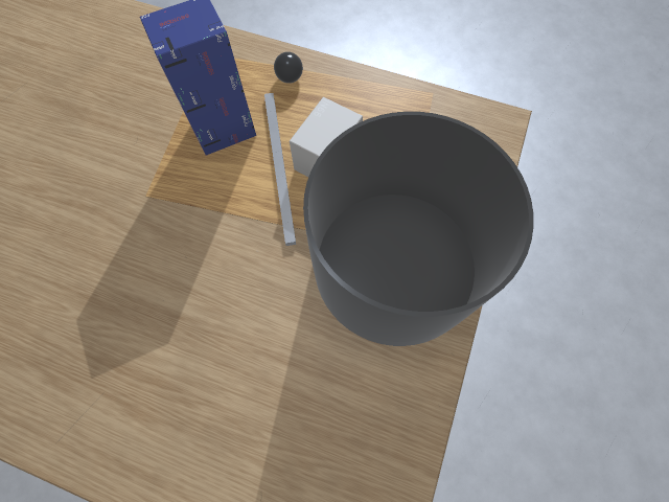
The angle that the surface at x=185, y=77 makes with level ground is 90°.
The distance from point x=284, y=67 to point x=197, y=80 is 157 millimeters.
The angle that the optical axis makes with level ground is 69°.
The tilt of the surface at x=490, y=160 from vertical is 0°.
